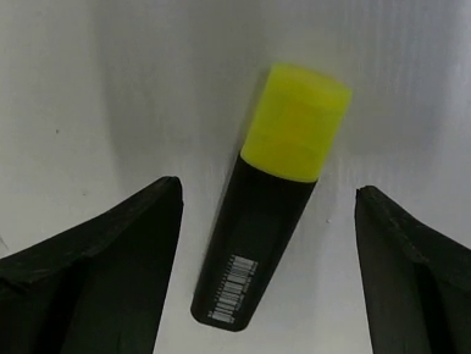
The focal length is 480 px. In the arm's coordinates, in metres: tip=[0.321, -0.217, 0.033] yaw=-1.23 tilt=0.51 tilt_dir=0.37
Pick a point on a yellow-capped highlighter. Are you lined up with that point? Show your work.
Yellow-capped highlighter: pixel (303, 104)
Spot straight below the gripper: (267, 183)
Gap right in the image: about 0.012 m
Gap up in the image: about 0.027 m
Image right, in the arm's axes = (cos(yaw), sin(yaw)) = (cos(-1.23), sin(-1.23)) = (0.334, -0.942)
Image up, in the arm's axes = (-sin(yaw), cos(yaw)) = (0.942, 0.334)
Move = gap right * image right + gap up * image up = 0.012 * (0.334, -0.942) + 0.027 * (0.942, 0.334) = (0.029, -0.002) m
Goal = tip + move = (0.321, -0.217) + (0.029, -0.002) = (0.350, -0.219) m
Distance to move = sqrt(0.029^2 + (-0.002)^2) = 0.029 m
Lined up (within 0.02 m)? 0.029 >= 0.02, so no
